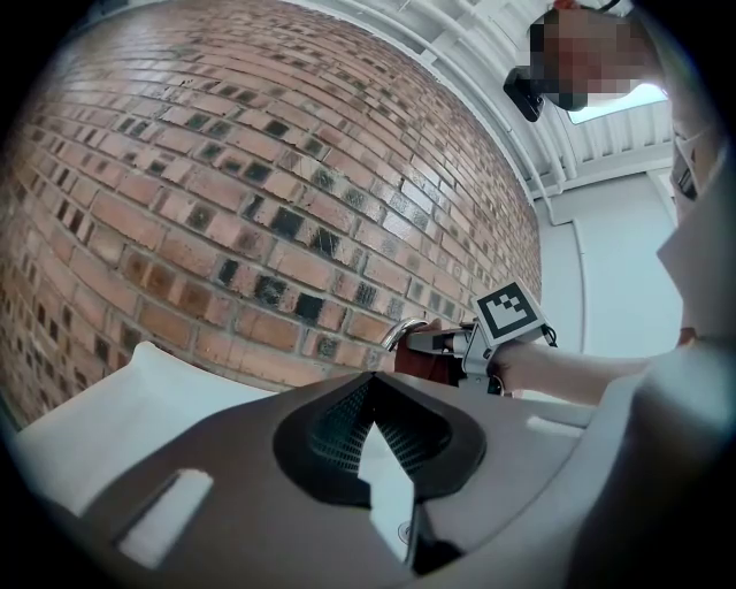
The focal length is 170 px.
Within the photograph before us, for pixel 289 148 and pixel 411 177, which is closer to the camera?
pixel 289 148

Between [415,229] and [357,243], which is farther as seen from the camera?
[415,229]

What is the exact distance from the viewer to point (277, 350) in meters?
0.272

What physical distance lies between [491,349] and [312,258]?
302mm

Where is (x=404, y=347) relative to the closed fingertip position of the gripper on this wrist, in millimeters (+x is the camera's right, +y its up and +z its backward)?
(49, -37, -158)

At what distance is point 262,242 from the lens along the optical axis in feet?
0.862

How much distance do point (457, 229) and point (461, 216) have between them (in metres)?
0.065

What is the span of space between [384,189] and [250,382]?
0.489 metres

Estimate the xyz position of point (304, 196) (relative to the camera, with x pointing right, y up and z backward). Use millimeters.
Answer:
(-122, 183, -294)

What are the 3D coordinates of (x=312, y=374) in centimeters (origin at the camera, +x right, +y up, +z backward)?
(-10.6, -15.5, -29.9)

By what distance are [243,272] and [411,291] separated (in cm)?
34.9

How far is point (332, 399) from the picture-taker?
0.073m

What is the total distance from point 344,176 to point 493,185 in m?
0.847

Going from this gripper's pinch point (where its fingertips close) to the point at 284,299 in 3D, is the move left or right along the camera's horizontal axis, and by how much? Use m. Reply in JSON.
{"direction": "left", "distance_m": 0.152}

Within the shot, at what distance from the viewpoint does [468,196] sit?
0.555 metres

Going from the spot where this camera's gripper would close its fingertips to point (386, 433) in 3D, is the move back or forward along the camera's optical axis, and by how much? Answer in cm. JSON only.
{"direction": "back", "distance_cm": 1.9}

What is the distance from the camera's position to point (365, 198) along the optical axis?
0.354m

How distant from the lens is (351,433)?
0.080m

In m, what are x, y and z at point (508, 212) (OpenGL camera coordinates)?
(0.795, 0.454, -0.773)

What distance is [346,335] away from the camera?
1.092ft

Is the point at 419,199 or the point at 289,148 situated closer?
the point at 289,148

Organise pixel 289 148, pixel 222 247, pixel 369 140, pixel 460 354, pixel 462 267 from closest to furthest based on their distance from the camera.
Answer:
pixel 460 354 < pixel 222 247 < pixel 289 148 < pixel 369 140 < pixel 462 267

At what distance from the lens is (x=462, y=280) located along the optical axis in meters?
0.512

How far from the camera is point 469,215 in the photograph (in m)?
0.549

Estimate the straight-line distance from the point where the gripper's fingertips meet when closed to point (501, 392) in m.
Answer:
0.170

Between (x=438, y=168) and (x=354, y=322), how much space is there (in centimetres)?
55.4

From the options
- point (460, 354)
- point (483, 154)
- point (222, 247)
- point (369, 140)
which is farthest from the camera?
point (483, 154)
